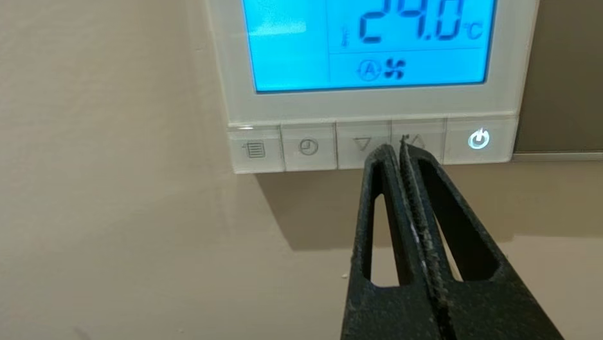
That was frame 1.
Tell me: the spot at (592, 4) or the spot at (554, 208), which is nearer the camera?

the spot at (592, 4)

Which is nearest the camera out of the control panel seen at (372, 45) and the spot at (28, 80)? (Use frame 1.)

the control panel seen at (372, 45)

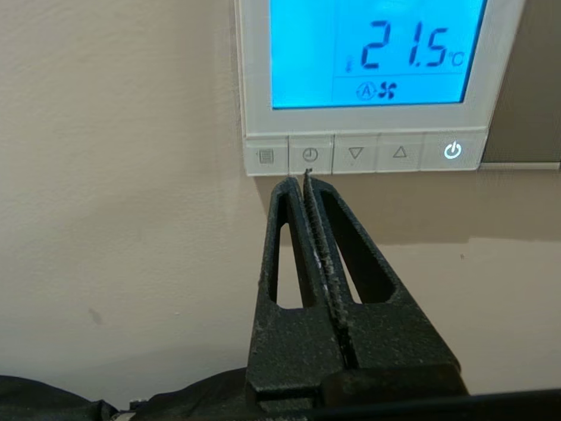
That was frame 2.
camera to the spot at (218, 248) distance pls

17.7 cm

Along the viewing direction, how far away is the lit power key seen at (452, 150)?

13.7 cm

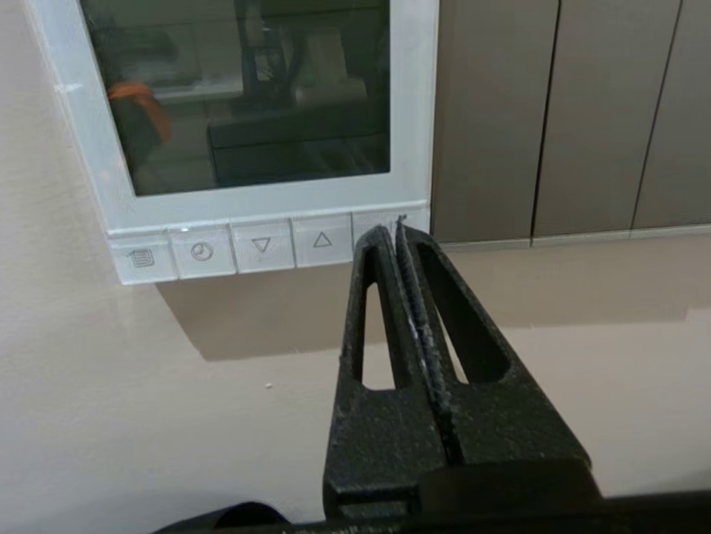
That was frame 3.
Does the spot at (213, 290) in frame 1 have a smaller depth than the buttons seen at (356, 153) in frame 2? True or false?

false

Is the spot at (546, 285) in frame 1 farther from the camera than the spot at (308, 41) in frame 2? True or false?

true

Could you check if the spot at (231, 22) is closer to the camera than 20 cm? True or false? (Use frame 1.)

true

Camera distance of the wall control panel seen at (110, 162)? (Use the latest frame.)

10.7 cm

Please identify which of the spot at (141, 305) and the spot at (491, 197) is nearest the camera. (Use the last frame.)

the spot at (491, 197)

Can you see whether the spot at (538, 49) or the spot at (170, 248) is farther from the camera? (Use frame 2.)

the spot at (170, 248)

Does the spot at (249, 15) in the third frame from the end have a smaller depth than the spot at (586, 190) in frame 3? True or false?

true

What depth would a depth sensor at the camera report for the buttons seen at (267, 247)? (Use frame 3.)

12.3 cm

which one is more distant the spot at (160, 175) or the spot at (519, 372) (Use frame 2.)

the spot at (519, 372)

